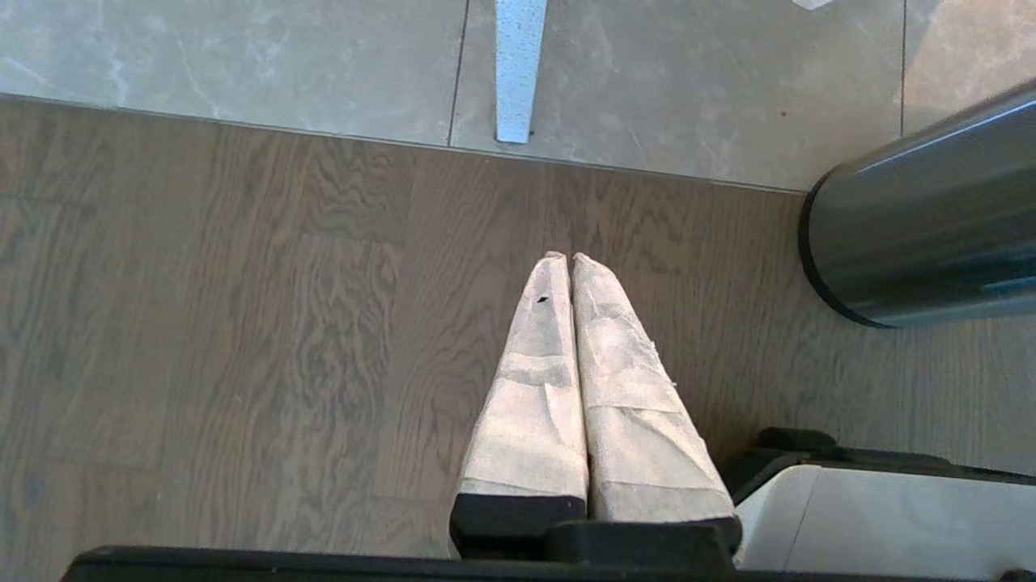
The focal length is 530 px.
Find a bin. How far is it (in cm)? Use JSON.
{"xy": [931, 225], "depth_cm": 51.8}
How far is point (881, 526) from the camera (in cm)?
41.1
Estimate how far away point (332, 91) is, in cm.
69.1
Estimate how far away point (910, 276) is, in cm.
56.9
